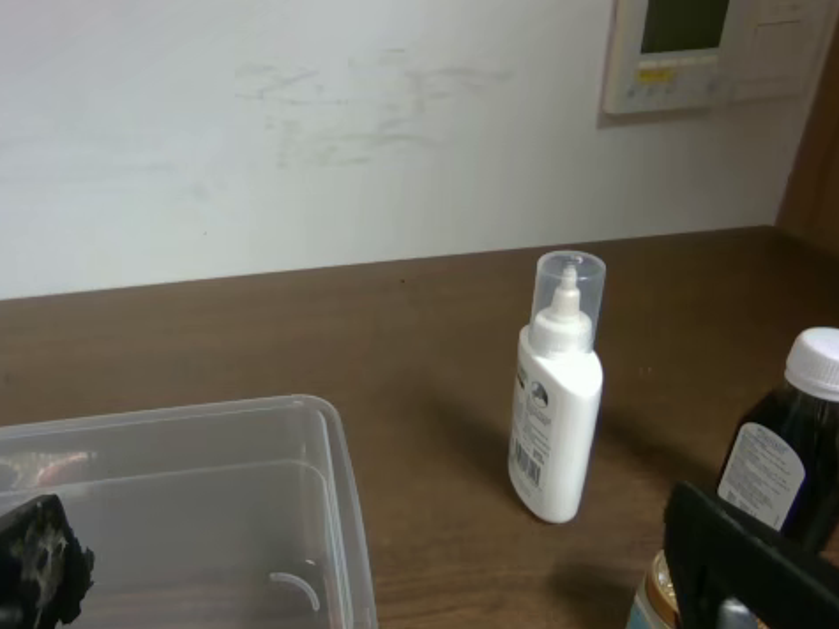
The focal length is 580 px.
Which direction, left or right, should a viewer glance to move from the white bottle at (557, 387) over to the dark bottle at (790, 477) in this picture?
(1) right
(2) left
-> (1) right
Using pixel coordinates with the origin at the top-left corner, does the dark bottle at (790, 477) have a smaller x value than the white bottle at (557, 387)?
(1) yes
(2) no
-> (2) no
